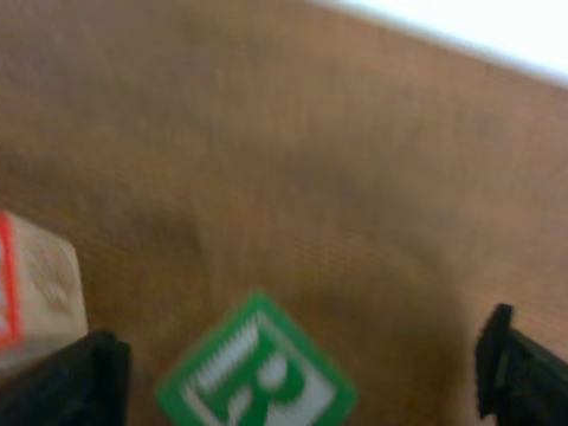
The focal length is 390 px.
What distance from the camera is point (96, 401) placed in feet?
0.272

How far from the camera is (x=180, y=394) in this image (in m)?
0.076

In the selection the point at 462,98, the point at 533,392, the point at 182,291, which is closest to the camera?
the point at 533,392

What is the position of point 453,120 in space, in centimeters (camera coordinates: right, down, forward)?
(5.9, -3.2, 13.3)

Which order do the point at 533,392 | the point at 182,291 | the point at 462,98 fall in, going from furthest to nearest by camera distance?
1. the point at 462,98
2. the point at 182,291
3. the point at 533,392

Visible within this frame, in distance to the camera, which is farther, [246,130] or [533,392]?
[246,130]

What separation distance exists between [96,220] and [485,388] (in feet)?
0.382

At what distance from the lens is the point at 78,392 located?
0.247ft

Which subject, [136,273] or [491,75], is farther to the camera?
[491,75]

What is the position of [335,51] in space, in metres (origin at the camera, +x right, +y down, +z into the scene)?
(0.019, -0.060, 0.141)

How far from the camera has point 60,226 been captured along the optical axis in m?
0.118

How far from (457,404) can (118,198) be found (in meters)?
0.116

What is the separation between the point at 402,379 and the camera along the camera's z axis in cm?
10.6

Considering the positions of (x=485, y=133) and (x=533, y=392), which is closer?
(x=533, y=392)

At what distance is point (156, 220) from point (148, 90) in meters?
0.049

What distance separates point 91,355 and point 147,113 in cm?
8.3

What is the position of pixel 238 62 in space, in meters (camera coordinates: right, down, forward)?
(-0.017, -0.055, 0.139)

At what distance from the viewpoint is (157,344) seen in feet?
0.353

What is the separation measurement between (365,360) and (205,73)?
10.9 cm

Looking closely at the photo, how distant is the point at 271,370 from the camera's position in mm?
77

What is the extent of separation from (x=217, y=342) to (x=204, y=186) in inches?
2.27

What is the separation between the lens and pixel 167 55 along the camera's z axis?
0.458ft

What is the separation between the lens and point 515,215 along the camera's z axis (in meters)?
0.122
